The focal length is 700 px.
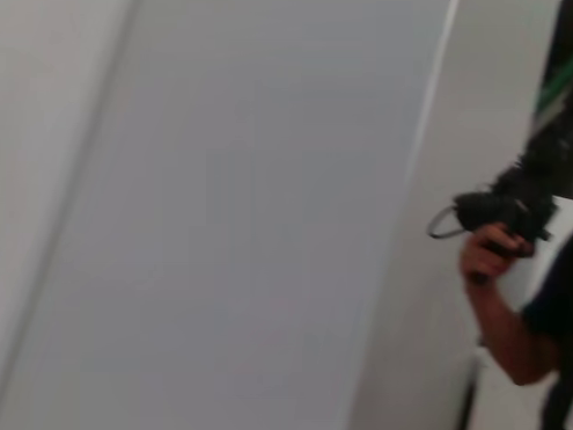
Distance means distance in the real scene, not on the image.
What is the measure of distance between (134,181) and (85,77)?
13.2 cm

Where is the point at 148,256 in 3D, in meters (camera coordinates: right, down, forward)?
(-0.163, 0.049, 0.836)

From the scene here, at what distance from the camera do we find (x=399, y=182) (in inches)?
32.65

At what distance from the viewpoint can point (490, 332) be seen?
116.5 cm

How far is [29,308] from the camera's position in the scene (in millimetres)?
836

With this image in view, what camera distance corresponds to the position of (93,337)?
0.827 m

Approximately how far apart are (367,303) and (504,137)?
1.124 metres

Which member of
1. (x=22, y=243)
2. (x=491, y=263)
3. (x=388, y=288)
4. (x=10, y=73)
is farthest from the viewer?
(x=388, y=288)

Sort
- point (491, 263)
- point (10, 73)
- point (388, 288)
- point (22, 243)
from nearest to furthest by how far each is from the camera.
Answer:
point (10, 73)
point (22, 243)
point (491, 263)
point (388, 288)

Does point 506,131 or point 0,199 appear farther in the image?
point 506,131

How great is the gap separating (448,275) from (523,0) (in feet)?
2.609

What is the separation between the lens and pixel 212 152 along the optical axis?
0.847 meters

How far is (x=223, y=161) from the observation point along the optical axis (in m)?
0.844

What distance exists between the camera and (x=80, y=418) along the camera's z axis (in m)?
0.814

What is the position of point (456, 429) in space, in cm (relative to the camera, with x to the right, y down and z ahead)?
(38.2, 48.2, 159.4)

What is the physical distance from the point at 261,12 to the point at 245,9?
1.9cm

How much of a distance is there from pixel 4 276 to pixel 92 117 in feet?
0.720

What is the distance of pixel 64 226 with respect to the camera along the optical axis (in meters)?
0.849

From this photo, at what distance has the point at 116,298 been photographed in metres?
0.831

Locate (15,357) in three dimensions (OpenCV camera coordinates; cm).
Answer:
(-31.4, 16.5, 83.0)

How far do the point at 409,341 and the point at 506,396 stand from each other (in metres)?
0.249

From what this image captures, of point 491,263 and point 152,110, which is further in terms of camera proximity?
point 491,263

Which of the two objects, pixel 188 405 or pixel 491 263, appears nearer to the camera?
pixel 188 405
